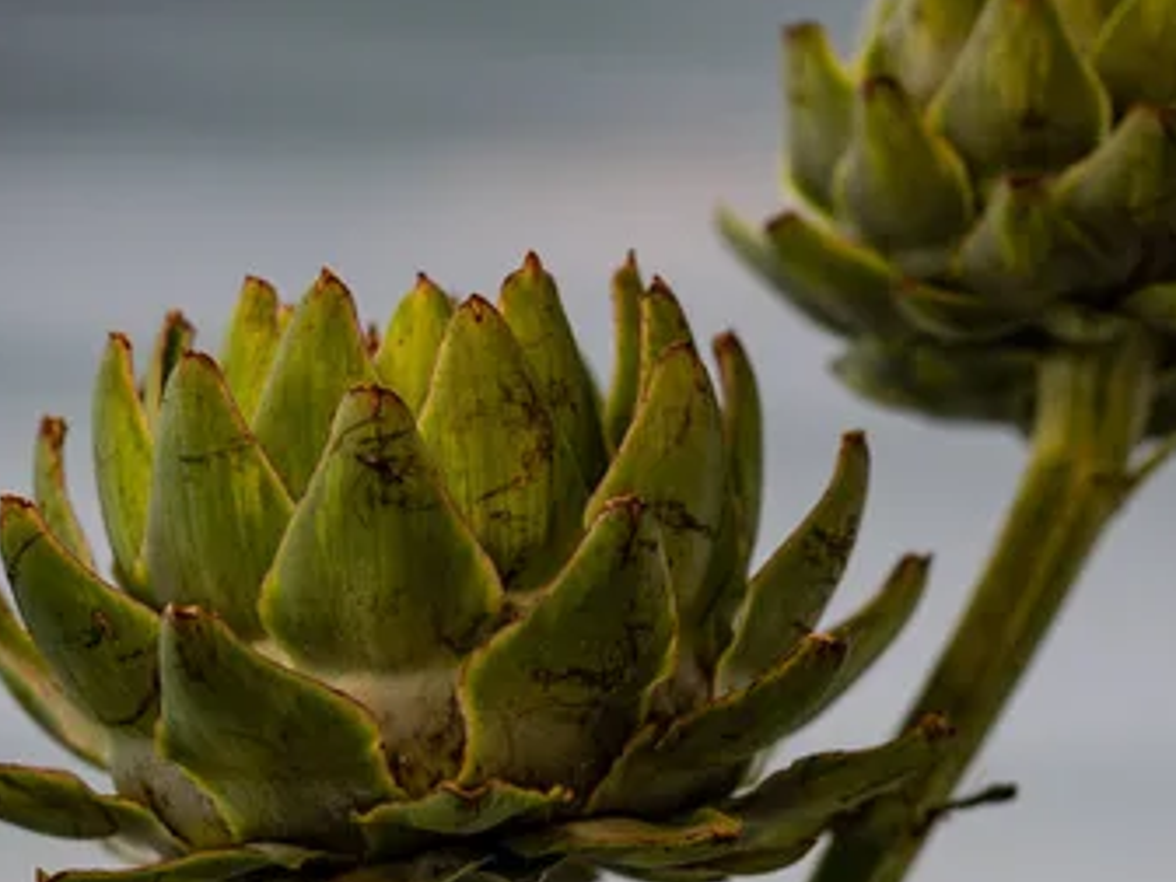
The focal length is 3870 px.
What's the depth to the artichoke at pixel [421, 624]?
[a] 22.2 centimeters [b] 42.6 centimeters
b
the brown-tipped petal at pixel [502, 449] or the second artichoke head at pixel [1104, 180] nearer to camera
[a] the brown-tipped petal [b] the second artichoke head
a
